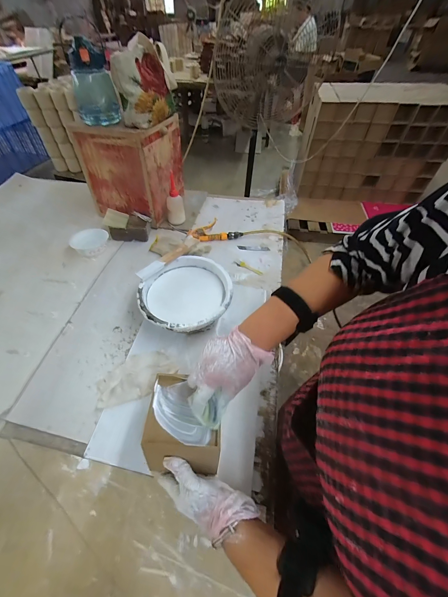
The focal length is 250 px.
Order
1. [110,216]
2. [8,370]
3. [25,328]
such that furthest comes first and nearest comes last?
[110,216]
[25,328]
[8,370]

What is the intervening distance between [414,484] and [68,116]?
286.7 cm

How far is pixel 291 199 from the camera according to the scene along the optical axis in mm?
1899

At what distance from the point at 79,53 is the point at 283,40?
82.7cm

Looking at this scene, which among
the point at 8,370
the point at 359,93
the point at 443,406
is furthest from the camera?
the point at 359,93

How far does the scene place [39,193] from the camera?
39.01 inches

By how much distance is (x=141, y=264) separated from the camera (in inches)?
30.87

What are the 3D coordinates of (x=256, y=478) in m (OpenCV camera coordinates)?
(0.054, 0.307, 0.461)

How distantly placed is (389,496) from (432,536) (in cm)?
2.6

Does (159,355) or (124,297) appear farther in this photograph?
(124,297)

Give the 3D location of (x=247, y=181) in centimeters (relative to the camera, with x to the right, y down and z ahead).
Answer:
(16.1, -82.4, 172.7)

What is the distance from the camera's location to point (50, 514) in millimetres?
411

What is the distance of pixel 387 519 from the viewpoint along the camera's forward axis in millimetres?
192

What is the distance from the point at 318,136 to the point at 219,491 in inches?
74.62

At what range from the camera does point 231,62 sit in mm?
1051

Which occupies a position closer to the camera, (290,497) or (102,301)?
(290,497)

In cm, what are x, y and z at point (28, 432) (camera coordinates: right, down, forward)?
(-37.5, 25.3, 47.9)

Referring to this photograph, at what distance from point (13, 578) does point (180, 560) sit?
9.27 inches

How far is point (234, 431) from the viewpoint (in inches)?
19.45

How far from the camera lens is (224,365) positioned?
1.162 feet

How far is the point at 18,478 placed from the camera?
1.416 ft

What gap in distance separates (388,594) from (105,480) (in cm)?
41.4

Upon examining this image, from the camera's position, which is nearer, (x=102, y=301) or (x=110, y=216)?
(x=102, y=301)
